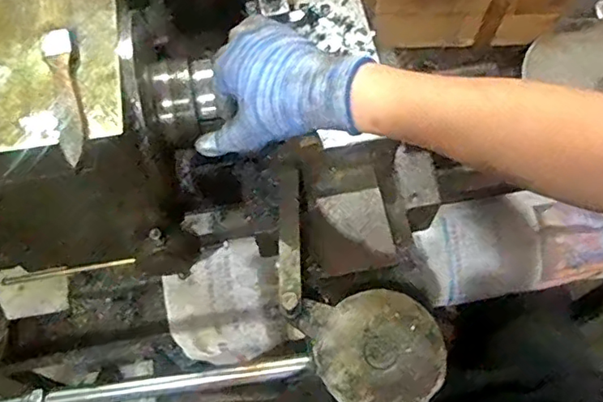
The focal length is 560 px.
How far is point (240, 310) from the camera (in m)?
0.615
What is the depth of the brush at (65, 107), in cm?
37.2
